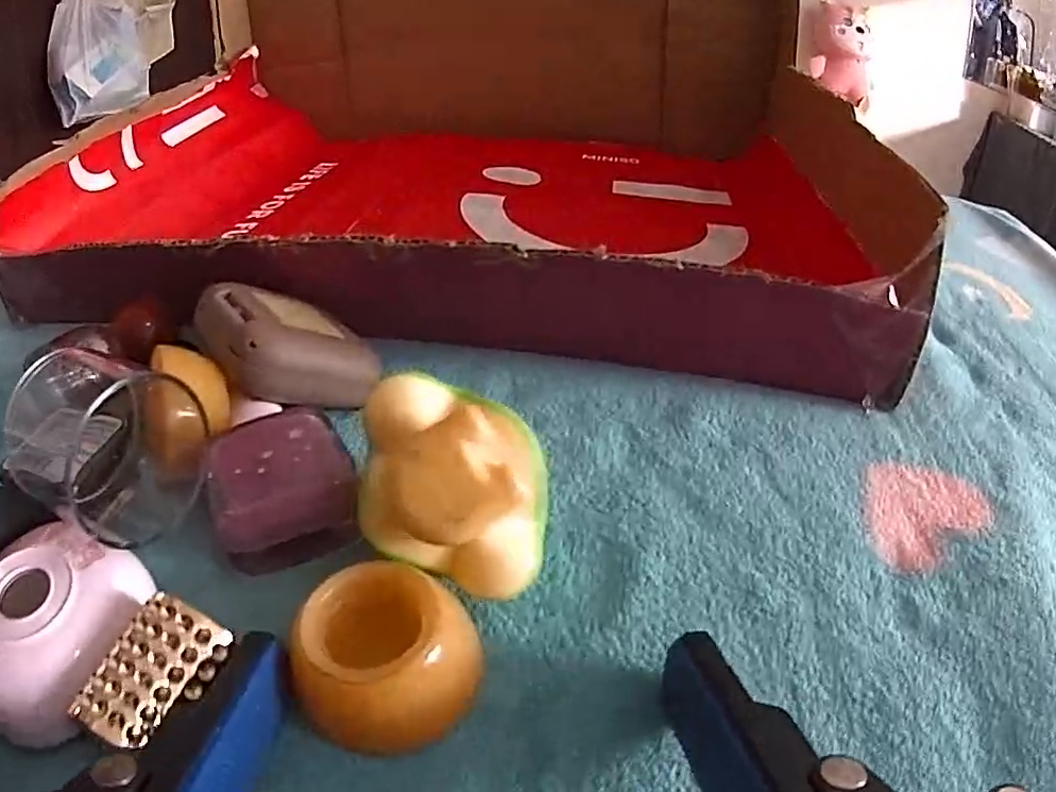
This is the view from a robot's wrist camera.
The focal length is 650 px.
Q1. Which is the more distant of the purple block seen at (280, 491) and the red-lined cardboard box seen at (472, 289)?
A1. It's the red-lined cardboard box.

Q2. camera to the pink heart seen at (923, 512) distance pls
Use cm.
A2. I'd say 15.0 cm.

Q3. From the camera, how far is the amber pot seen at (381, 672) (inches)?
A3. 4.2 in or so.

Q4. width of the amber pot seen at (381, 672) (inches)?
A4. Maybe 1.4 in.

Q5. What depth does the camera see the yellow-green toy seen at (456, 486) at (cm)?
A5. It's 11.6 cm away.

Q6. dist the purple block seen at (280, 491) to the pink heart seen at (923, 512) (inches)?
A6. I get 6.6 in.

